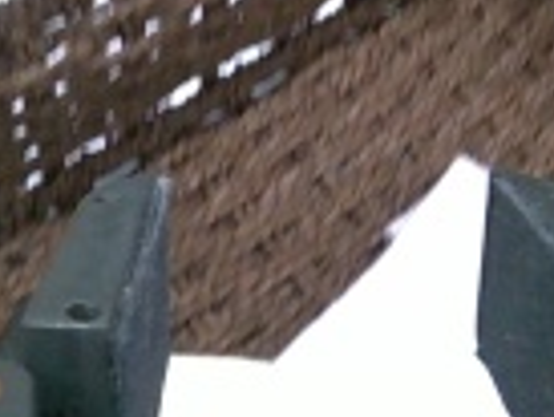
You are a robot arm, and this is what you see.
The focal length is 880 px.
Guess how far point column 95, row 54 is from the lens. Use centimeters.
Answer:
20.1
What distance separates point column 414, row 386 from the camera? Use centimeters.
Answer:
16.6
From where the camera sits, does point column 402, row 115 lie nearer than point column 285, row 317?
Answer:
No.
